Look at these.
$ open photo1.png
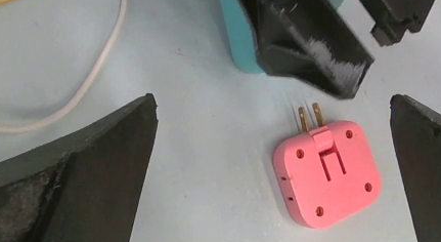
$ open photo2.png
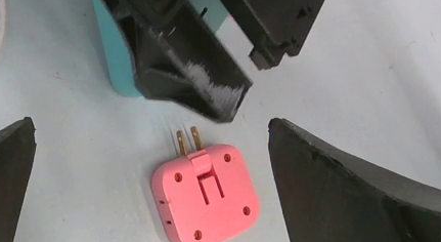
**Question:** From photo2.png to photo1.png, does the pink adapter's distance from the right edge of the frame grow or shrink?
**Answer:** shrink

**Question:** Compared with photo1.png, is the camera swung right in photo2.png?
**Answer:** yes

